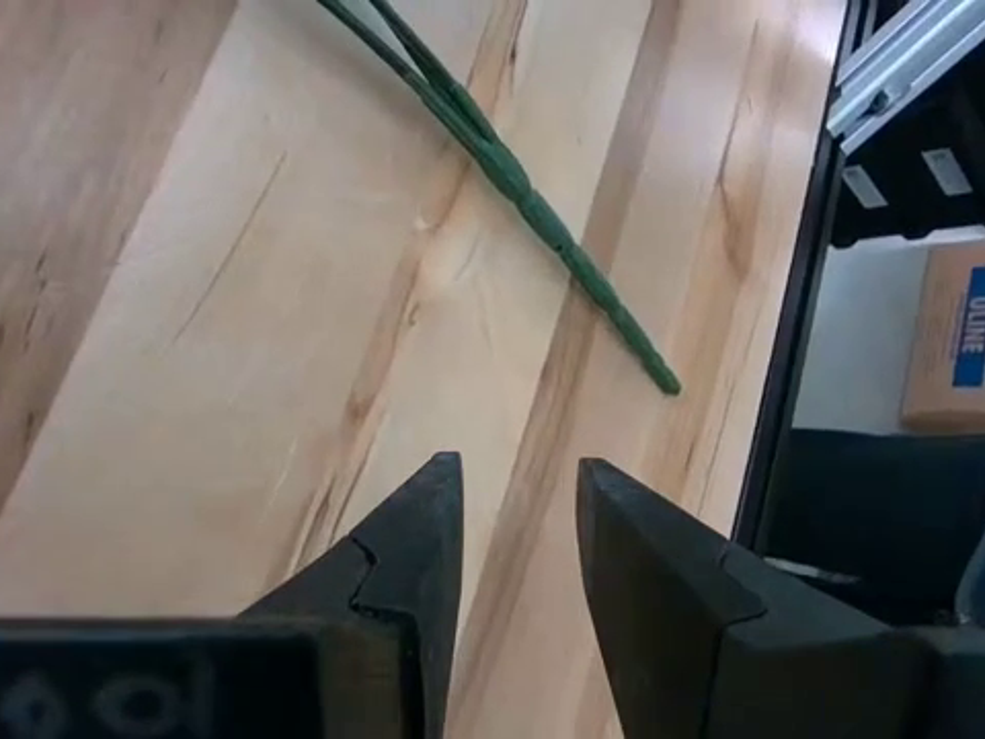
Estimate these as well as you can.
(1) alignment move for the green stem at (x=516, y=185)? (Unit: centimeters) Return JSON. Count right and up as positive.
Solution: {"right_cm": 0.0, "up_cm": 4.5}
(2) Forward gap along the gripper's pointing direction between gripper tips and the green stem at (x=516, y=185)? (Unit: centimeters) Return JSON.
Solution: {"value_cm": 5.1}
